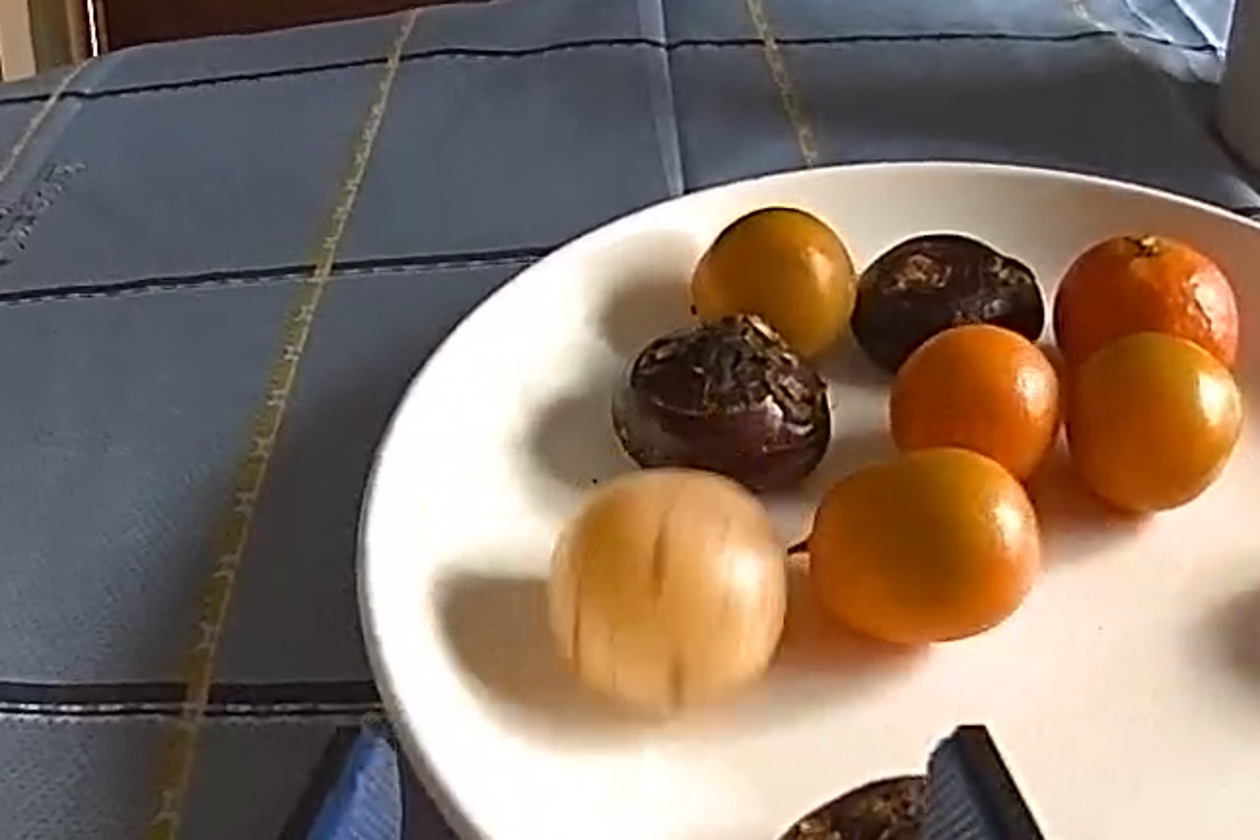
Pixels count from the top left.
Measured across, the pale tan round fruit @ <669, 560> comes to 0.039 m.
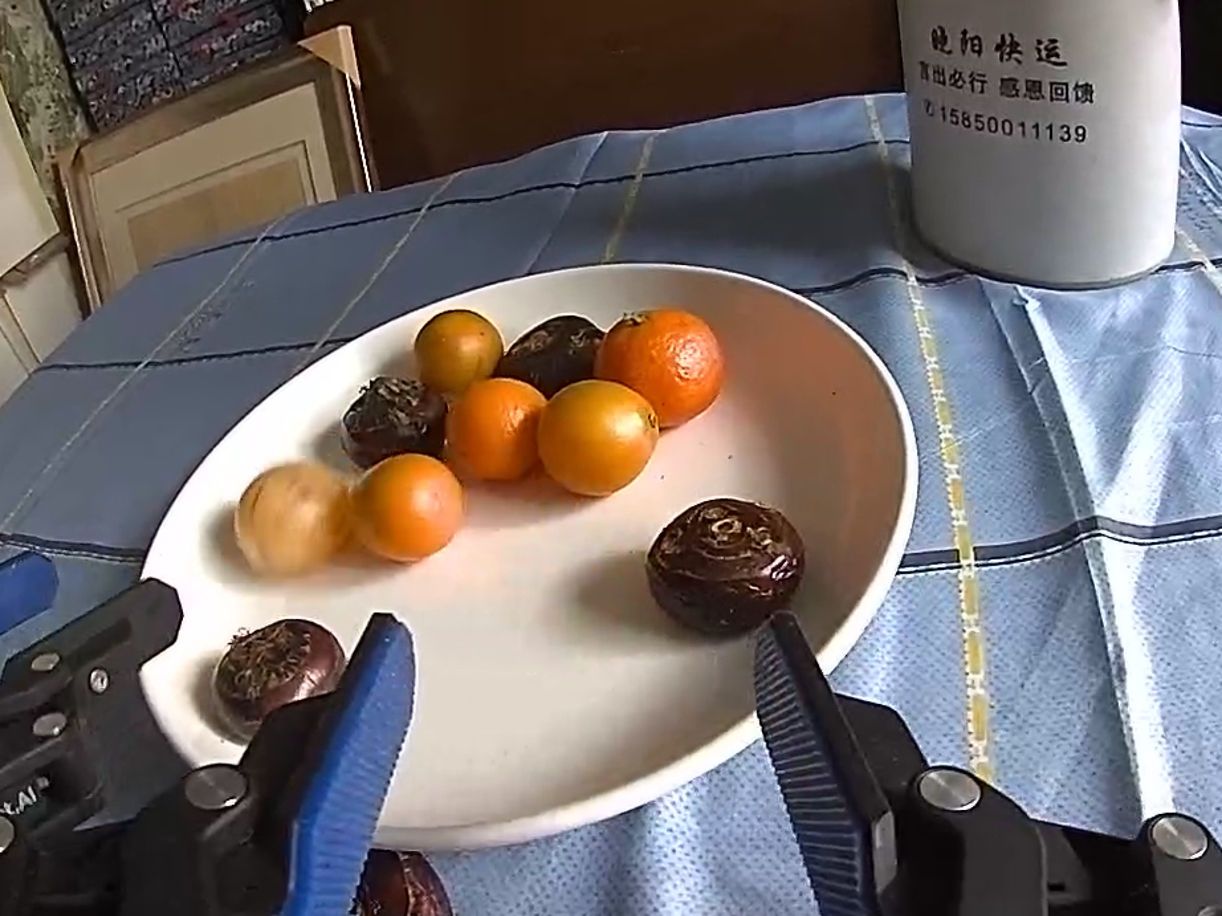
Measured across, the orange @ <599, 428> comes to 0.037 m.
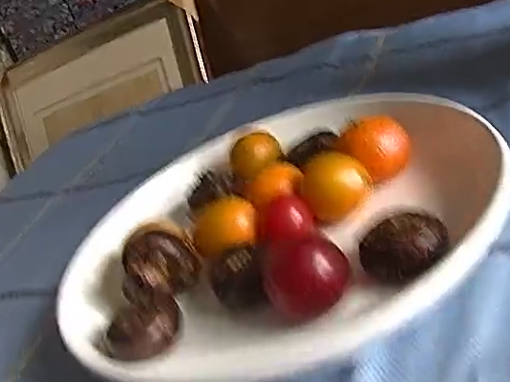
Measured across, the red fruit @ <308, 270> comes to 0.038 m.
